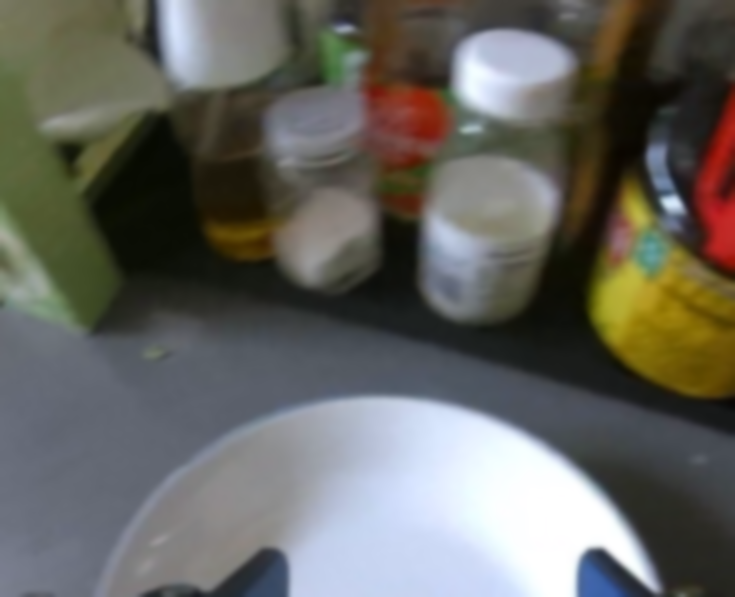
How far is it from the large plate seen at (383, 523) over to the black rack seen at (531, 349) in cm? 10.6
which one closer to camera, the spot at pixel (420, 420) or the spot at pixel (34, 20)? spot at pixel (420, 420)
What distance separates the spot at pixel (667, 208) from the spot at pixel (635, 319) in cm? 5.8
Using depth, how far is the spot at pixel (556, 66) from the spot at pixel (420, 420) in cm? 14.7
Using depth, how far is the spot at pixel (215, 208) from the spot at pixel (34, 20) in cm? 15.8
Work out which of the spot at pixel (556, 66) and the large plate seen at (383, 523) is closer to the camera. spot at pixel (556, 66)
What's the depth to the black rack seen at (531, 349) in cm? 29.6
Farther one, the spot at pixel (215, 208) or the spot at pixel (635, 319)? spot at pixel (215, 208)
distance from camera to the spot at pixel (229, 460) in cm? 25.2
